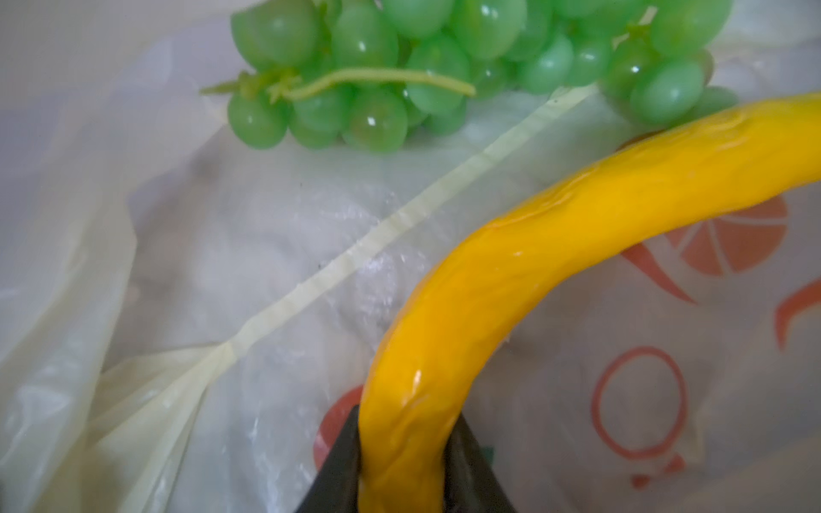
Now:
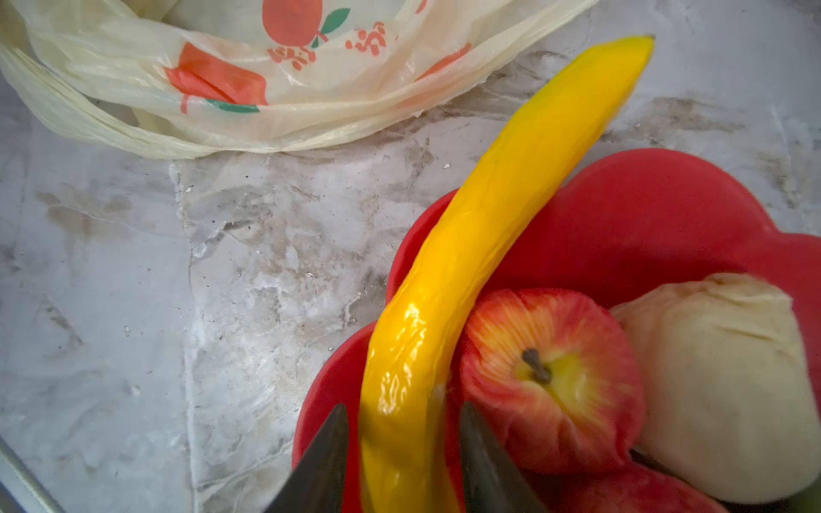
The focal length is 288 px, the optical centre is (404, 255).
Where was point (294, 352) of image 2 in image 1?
out of view
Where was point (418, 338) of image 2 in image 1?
moved
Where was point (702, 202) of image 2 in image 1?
out of view
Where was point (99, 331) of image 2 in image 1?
out of view
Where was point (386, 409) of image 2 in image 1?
moved
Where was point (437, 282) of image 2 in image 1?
moved
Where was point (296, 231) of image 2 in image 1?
out of view
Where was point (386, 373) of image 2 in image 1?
moved
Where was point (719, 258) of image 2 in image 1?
out of view
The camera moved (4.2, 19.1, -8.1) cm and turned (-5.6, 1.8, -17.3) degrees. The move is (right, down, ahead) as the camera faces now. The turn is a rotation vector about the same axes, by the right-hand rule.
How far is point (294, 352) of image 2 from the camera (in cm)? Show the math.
Same point in image 1: out of view, so can't triangulate
Depth by eye ≈ 16.0 cm
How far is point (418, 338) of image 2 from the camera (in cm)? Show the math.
Same point in image 1: it moved, so can't triangulate
Depth by eye ≈ 8.4 cm
